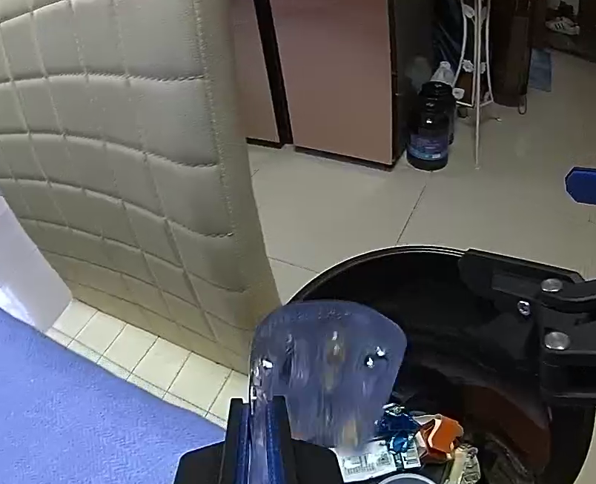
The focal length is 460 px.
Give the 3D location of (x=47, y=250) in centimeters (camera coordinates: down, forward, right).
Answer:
(0.4, 56.2, -34.4)

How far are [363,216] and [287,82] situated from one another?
534 mm

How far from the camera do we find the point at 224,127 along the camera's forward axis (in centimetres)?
29.6

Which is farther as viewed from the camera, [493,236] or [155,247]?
[493,236]

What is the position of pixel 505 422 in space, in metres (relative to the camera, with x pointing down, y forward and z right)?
(0.170, 0.389, 0.208)

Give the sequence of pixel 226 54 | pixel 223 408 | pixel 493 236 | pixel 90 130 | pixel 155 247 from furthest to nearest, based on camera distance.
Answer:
pixel 493 236, pixel 223 408, pixel 155 247, pixel 90 130, pixel 226 54

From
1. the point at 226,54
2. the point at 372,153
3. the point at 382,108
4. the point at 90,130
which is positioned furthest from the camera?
the point at 372,153

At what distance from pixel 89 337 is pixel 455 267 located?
1.733ft

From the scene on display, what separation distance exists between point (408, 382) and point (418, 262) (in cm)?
18.1

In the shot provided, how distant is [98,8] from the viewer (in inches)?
10.73

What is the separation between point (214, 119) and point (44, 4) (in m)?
0.198

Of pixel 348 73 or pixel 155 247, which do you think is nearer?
pixel 155 247

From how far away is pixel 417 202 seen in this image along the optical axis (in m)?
1.437

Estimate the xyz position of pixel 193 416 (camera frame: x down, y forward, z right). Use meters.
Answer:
(0.082, 0.199, -0.049)

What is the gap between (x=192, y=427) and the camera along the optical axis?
7.46 inches

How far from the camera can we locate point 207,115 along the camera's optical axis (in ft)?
0.936

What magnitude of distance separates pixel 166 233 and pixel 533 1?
203.7 centimetres

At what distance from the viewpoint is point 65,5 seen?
289 mm

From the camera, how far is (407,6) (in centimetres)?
128.3

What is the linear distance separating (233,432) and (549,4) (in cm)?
396.0

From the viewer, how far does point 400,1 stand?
1.223 metres

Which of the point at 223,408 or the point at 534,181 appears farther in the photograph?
the point at 534,181

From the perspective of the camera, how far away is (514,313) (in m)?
0.140
